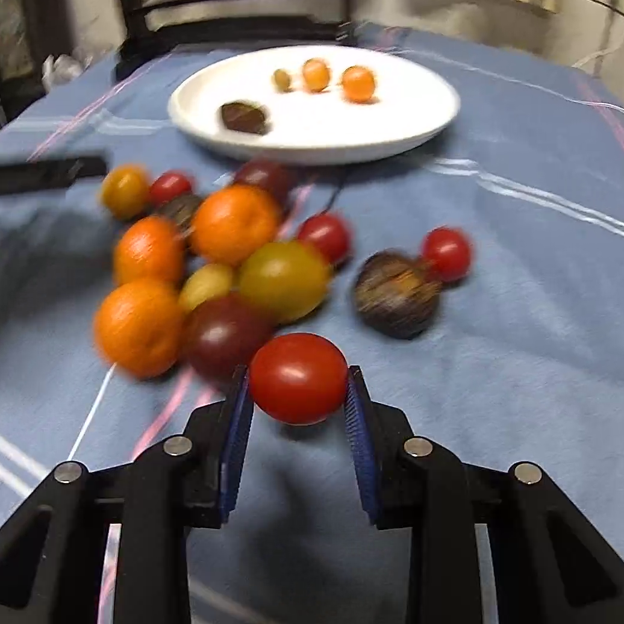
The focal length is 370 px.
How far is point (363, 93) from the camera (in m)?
0.32
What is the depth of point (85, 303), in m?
0.19
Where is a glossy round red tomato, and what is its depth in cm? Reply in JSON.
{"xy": [298, 377], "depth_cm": 10.6}
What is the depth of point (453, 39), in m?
0.52
